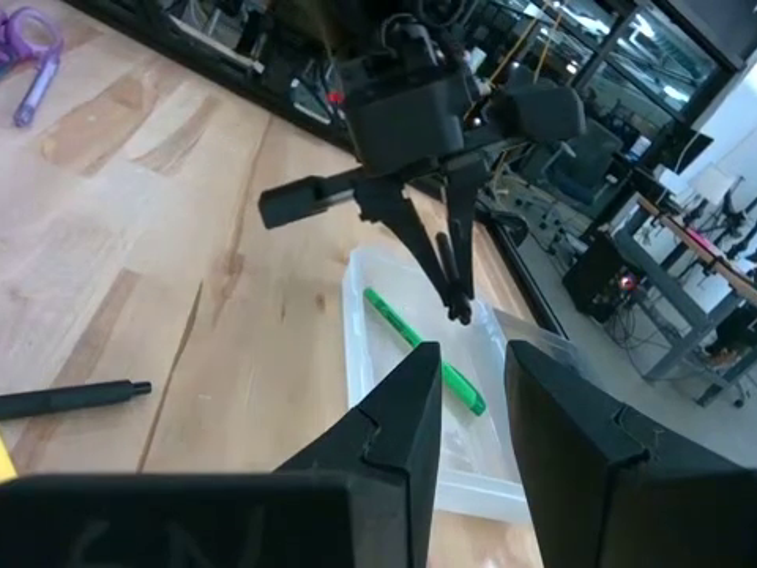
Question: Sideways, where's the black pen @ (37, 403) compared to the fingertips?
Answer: Left: 6.8 inches

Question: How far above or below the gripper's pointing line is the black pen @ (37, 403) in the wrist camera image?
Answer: Down: 2.5 inches

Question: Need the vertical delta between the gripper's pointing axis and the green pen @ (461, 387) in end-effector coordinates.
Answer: Down: 5.8 inches

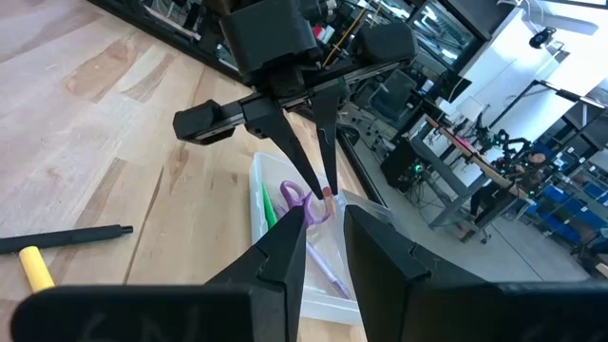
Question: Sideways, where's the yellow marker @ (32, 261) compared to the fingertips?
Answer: Left: 6.8 inches

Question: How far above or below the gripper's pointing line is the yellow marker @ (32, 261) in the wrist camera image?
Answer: Down: 2.4 inches

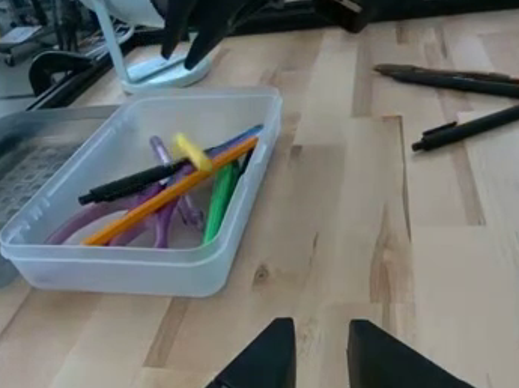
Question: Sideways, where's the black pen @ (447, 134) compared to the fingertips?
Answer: Right: 4.5 inches

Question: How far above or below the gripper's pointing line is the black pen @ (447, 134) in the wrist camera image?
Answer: Up: 0.6 inches

